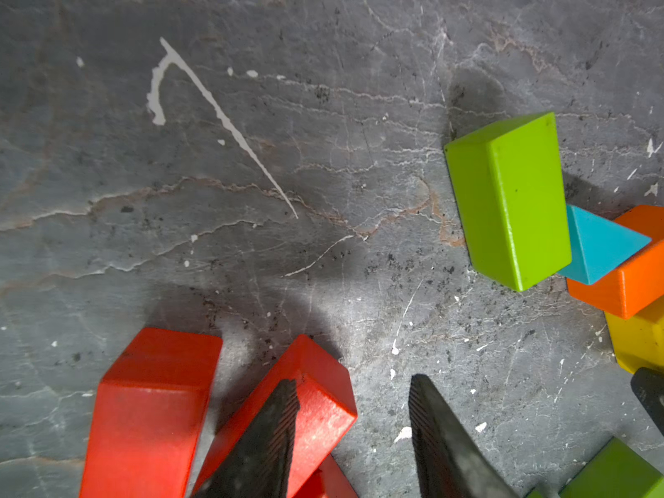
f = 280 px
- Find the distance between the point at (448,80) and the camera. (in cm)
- Approximately 11.3 centimeters.
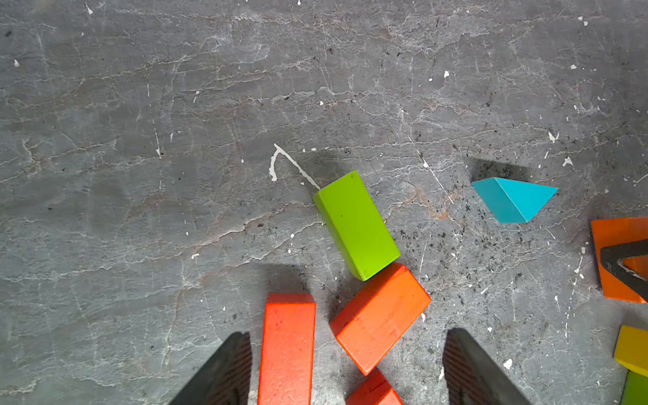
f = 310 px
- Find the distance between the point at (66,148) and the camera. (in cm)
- Approximately 20.8 centimeters.
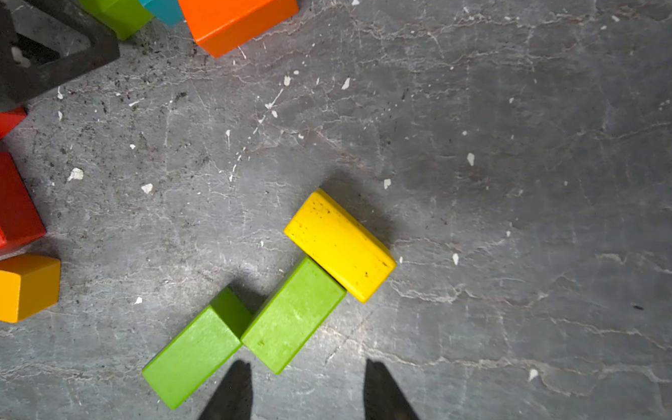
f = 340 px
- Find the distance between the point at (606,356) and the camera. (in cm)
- Approximately 21.7 centimeters.
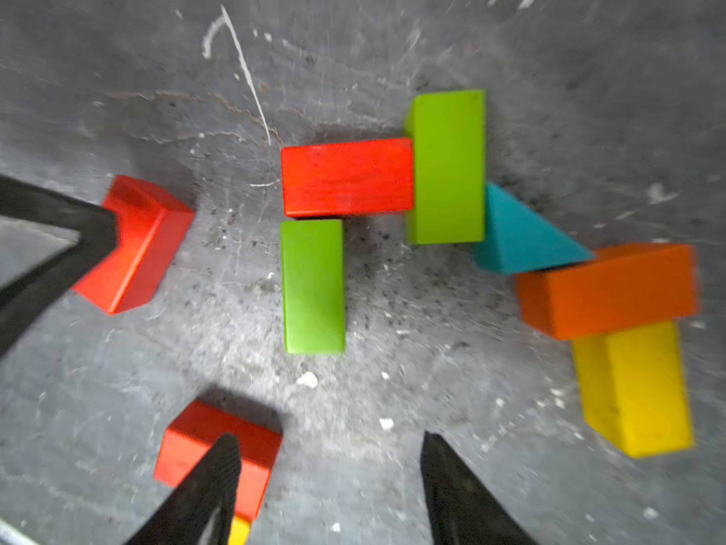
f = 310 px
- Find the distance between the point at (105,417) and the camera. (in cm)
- Approximately 17.9 centimeters.
